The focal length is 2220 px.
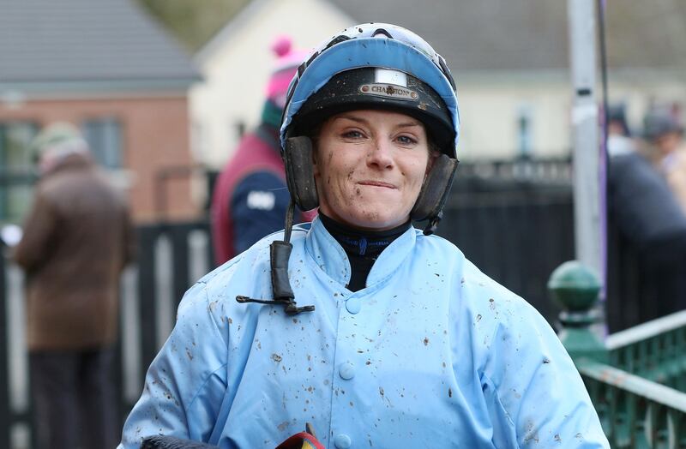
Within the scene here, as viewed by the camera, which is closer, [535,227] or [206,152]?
[535,227]

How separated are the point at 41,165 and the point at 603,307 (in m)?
6.83

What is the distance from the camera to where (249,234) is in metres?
8.21

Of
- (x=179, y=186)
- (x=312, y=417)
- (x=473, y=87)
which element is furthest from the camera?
(x=473, y=87)

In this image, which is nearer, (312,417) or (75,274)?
(312,417)

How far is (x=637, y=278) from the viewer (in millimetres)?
15508

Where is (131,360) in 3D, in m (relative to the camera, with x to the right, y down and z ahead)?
(-1.39, 0.90, 14.62)

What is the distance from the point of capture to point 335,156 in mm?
4590

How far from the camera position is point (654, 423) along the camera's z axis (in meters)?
6.06

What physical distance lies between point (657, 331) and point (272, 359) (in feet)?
13.3

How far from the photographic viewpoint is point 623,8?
2717 inches

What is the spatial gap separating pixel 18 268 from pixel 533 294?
3.87m

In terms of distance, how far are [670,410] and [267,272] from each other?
1650 millimetres

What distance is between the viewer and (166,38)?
194 ft

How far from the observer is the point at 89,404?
13.6 metres

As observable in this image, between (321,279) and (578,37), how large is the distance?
2861mm

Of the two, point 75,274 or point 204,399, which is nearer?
point 204,399

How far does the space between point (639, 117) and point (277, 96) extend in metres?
72.0

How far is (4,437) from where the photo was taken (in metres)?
13.9

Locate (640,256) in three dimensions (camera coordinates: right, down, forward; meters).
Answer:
(2.01, 0.22, 14.97)

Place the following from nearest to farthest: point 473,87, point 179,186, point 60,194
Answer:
1. point 60,194
2. point 179,186
3. point 473,87

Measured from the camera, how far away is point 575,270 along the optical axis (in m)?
6.94

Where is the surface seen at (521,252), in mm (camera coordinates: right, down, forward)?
(1267, 197, 15719)
